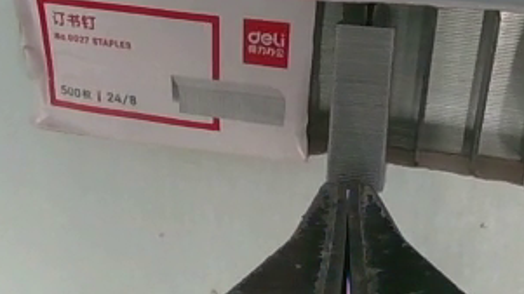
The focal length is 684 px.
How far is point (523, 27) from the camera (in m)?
0.14
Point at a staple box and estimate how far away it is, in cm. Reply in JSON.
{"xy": [165, 54], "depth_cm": 14.9}
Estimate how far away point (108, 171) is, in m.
0.18
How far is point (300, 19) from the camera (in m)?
0.14
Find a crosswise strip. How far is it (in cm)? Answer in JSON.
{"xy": [359, 103], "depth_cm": 14.2}
